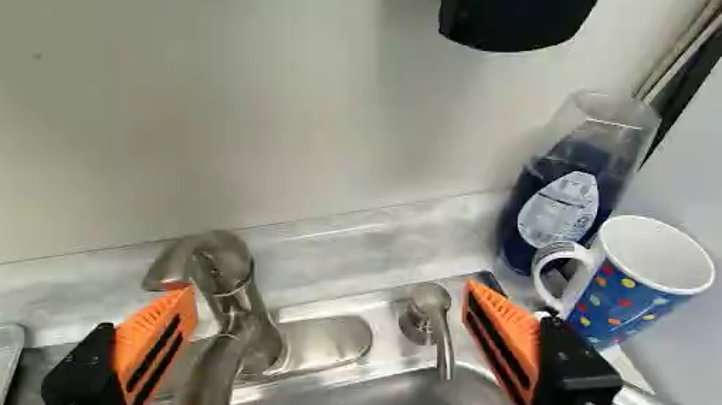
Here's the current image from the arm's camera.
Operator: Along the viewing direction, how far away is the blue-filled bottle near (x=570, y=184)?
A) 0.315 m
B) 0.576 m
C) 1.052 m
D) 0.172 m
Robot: A
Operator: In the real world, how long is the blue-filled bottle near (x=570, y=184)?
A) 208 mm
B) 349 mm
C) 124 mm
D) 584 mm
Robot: A
